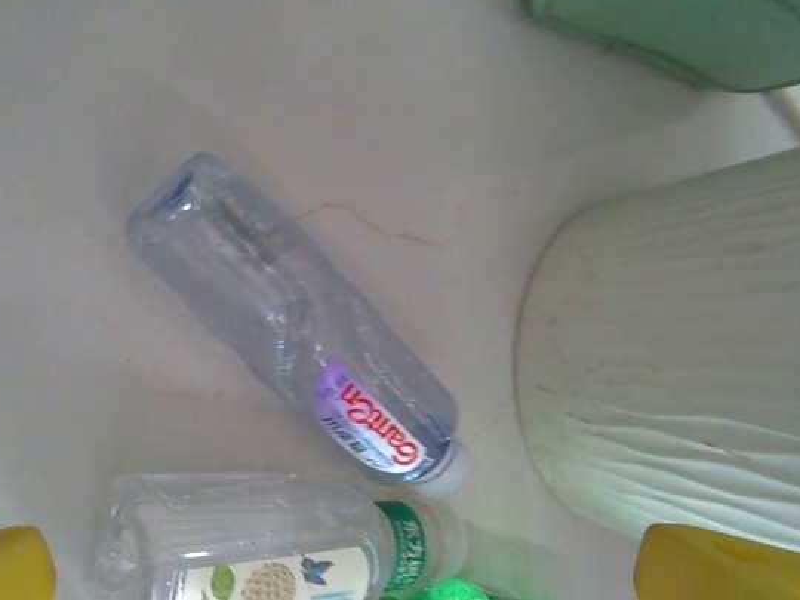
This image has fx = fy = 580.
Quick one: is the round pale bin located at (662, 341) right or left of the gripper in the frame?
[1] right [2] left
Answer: [1] right
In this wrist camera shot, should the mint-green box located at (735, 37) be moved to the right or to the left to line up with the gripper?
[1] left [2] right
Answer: [1] left
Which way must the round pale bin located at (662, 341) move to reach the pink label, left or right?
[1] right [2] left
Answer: [2] left
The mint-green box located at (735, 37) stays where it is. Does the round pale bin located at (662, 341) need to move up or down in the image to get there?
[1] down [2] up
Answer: [2] up
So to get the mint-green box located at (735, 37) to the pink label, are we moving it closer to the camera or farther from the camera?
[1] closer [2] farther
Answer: [1] closer
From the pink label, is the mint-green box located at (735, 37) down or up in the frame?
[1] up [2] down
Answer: [1] up
